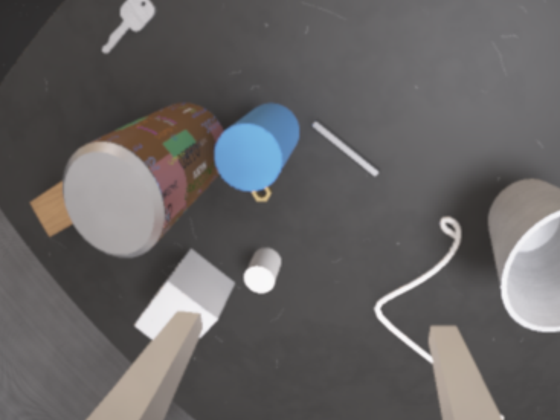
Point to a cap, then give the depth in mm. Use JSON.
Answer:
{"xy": [263, 269], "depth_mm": 331}

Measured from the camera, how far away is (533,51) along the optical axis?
25.9 centimetres

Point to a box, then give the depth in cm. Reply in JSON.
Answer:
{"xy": [188, 294], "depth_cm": 32.9}

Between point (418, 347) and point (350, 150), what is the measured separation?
0.192 metres

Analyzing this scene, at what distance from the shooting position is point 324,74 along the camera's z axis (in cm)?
29.6

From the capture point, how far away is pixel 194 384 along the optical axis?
17.36 inches

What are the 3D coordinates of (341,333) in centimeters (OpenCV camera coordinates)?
(5.1, 11.0, 38.0)

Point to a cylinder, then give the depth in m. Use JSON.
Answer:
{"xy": [257, 147], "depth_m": 0.251}

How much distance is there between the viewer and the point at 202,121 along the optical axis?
0.975ft

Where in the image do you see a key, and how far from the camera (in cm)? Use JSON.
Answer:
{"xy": [131, 17], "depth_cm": 30.1}

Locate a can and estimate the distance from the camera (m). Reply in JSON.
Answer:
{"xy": [141, 177], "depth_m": 0.215}

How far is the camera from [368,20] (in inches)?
10.85

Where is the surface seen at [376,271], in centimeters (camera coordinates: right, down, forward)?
(7.6, 5.0, 34.9)

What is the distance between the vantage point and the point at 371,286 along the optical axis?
355mm

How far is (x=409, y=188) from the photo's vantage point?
31.7 centimetres

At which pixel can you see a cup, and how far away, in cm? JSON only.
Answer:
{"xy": [556, 255], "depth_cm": 29.2}

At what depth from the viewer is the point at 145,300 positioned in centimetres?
40.6
